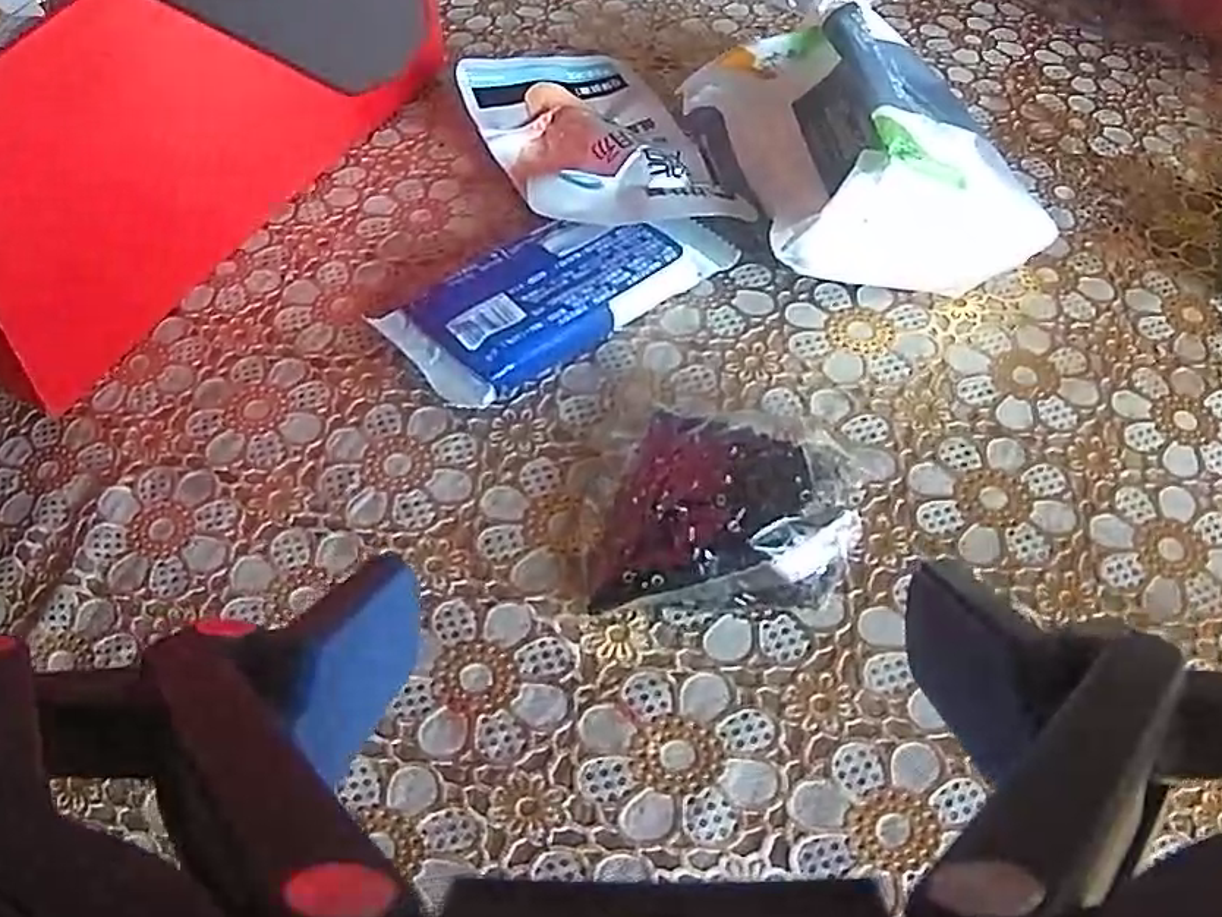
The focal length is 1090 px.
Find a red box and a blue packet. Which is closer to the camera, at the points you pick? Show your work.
Red box: pixel (43, 213), depth ~ 26.4 cm
Blue packet: pixel (556, 292), depth ~ 30.3 cm
Comparison: 26.4 < 30.3
Closer: red box
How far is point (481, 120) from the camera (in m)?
0.360
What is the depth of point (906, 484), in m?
0.273
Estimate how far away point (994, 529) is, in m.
0.262
